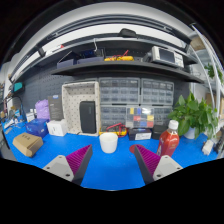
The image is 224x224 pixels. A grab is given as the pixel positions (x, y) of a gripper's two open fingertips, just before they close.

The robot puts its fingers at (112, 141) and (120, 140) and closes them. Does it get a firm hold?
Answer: Yes

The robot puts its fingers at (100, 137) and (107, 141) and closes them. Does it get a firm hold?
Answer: Yes

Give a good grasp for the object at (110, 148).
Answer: [[99, 144], [118, 145]]

